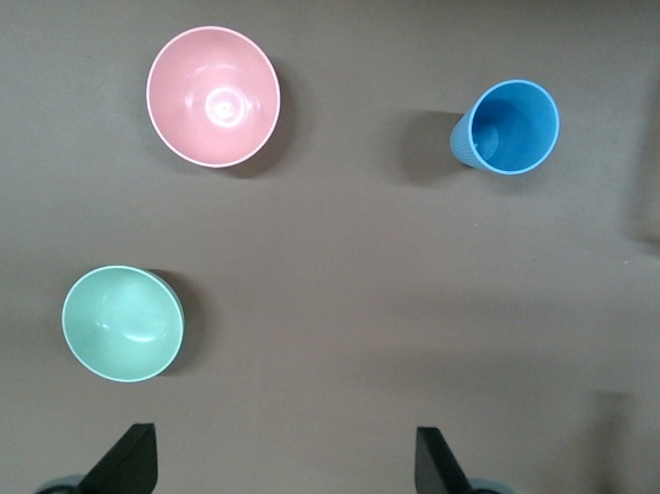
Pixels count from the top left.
Question: Side offset from my fingertips to the green bowl at 122,313 in cm? No need to be exact.
Answer: left 22

Question: Identify whether the pink bowl at 214,94 is left or right of the gripper in the image.
Answer: left

Question: In this wrist-cam shot, should you move up or down to point straight at the pink bowl at 214,94?
Answer: up

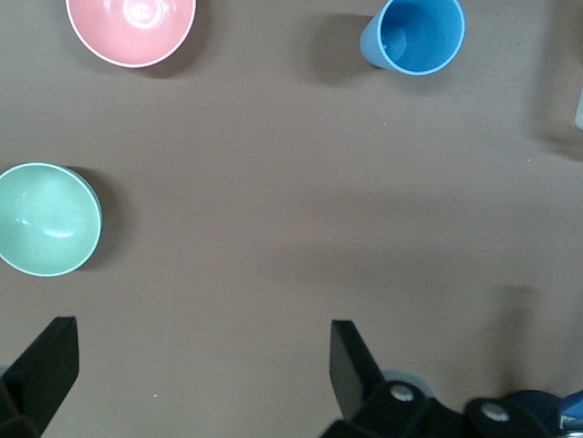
Question: Side offset from my fingertips to the green bowl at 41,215 in cm? No need to be exact.
Answer: left 23

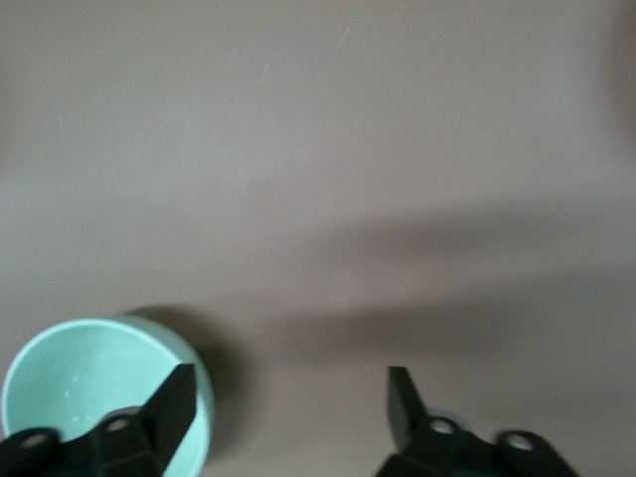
Question: Side offset from my fingertips to the green bowl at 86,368 in cm? No need to be exact.
Answer: left 16

